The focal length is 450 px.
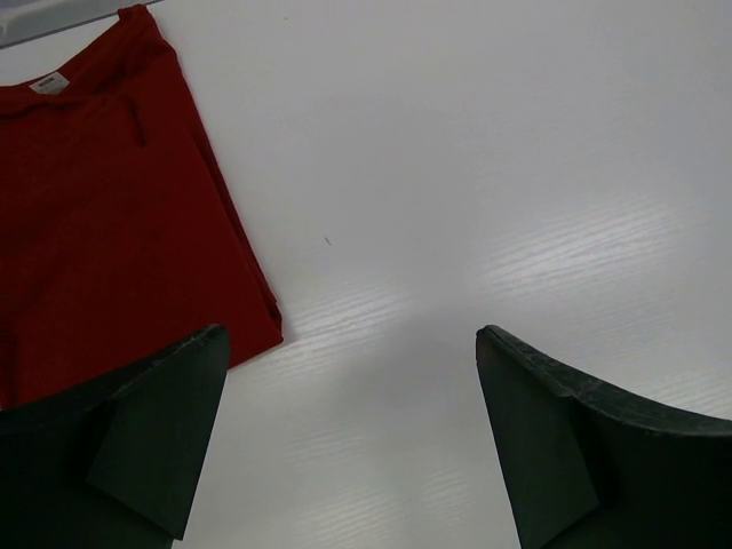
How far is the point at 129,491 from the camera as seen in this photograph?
89 millimetres

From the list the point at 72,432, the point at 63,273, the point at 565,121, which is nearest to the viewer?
the point at 72,432

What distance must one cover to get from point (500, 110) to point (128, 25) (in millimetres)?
306

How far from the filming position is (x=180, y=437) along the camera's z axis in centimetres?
11.2

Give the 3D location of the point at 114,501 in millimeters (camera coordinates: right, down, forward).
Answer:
(-48, 42, 84)

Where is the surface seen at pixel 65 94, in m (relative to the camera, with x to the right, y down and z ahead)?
(-0.242, -0.149, 0.352)

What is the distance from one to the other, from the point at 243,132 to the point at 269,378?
198 mm

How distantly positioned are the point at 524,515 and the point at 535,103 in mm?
330

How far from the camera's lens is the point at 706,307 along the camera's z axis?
328 mm

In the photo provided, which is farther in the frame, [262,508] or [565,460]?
[262,508]

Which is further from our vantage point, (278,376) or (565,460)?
(278,376)

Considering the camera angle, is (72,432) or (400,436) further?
(400,436)

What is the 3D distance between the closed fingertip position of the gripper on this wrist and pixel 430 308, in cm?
19.6

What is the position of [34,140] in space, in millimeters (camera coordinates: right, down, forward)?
(-264, -111, 349)

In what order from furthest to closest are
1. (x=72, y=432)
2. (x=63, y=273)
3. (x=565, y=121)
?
1. (x=565, y=121)
2. (x=63, y=273)
3. (x=72, y=432)

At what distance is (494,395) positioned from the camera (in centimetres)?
13.0

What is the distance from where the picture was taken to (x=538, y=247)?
0.339 meters

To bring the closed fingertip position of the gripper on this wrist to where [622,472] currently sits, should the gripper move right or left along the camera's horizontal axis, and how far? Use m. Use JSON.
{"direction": "right", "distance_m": 0.043}

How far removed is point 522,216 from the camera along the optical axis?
34.3cm

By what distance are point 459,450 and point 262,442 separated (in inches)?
5.71

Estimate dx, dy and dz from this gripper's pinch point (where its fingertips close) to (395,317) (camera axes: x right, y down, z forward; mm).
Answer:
(25, 11, 189)

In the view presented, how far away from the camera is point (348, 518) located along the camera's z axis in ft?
1.056

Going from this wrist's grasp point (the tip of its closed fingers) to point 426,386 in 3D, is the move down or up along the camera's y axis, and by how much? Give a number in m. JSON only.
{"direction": "down", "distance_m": 0.061}

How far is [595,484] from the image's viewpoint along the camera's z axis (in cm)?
7.2

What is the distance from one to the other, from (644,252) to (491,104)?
163mm

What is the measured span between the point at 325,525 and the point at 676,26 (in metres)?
0.472

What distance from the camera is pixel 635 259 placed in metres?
0.334
